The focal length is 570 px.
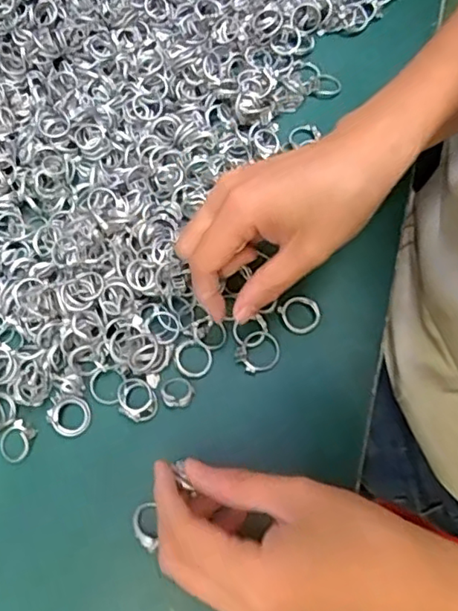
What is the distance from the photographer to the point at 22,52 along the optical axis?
1.252ft

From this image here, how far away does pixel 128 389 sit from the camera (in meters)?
0.34

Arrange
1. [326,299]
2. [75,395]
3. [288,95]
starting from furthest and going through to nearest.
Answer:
1. [288,95]
2. [326,299]
3. [75,395]

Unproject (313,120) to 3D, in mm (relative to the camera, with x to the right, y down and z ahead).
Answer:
(58, -137, 423)

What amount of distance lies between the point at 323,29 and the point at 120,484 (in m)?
0.36

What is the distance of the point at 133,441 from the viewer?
0.34m

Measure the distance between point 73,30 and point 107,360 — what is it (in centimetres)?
25.8

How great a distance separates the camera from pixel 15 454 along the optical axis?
32.9 centimetres

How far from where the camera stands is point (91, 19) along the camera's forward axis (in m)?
0.41

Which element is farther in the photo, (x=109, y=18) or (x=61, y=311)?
(x=109, y=18)

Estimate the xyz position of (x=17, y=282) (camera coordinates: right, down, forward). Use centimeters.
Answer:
(-13.5, -1.5, 34.4)

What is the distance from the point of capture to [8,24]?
0.38 metres

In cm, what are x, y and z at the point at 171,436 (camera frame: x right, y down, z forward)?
(-3.7, 7.5, 34.8)

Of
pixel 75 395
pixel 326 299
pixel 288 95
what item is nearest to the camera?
pixel 75 395

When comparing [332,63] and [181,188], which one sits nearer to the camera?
[181,188]

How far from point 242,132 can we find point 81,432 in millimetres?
229

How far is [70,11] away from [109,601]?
0.39 metres

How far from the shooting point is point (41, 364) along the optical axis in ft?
1.11

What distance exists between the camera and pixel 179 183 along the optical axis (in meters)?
0.38

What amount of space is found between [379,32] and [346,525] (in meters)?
0.36

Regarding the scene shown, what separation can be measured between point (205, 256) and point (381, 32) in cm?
26.6

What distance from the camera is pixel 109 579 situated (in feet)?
1.05

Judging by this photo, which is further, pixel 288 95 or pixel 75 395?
pixel 288 95
